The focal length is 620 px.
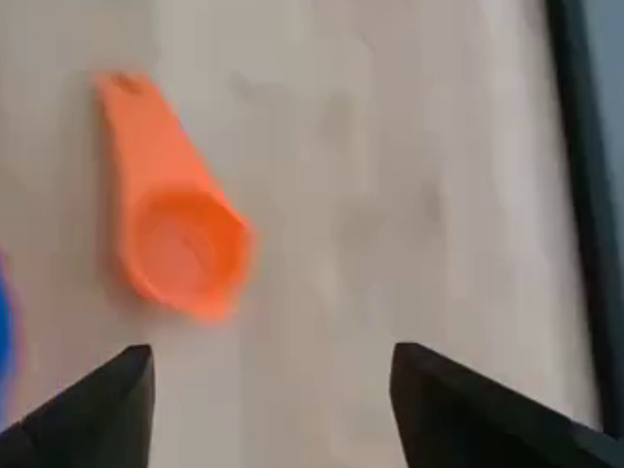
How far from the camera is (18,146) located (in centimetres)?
27.4

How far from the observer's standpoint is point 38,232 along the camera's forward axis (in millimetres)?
271

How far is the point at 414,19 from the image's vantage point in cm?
43.1

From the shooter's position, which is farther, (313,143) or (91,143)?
(313,143)

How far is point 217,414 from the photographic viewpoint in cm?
29.5

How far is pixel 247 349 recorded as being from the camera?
31.2cm

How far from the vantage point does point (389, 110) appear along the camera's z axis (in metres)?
0.400

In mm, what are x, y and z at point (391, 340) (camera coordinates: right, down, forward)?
(44, 61, 360)

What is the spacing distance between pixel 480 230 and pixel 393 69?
0.117 metres

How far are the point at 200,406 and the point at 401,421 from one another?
206 millimetres

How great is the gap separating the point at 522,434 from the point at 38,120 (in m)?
0.271

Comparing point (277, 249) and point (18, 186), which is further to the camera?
point (277, 249)

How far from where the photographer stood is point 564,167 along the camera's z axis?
0.471 m

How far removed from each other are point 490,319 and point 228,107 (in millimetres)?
207

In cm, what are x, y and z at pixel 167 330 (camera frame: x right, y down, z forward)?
(-7.0, 4.7, 29.2)

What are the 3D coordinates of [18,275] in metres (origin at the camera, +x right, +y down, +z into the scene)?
(-0.133, 0.019, 0.261)

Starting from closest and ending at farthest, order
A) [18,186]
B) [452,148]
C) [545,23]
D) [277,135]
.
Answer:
[18,186], [277,135], [452,148], [545,23]

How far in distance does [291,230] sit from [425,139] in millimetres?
121

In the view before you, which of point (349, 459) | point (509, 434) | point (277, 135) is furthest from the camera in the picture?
point (277, 135)

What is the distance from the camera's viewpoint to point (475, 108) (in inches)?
17.29

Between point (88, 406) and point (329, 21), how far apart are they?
1.159 ft

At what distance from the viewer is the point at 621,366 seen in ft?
1.423

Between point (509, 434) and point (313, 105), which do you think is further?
point (313, 105)
